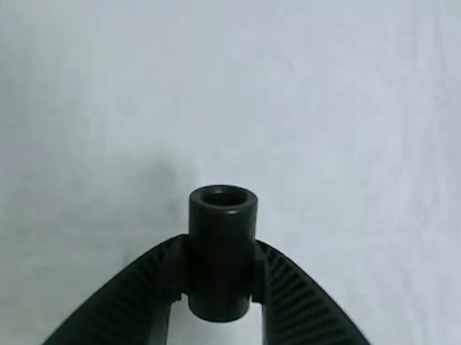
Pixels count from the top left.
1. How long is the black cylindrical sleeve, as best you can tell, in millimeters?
43 mm
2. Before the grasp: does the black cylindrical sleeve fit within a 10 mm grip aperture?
no
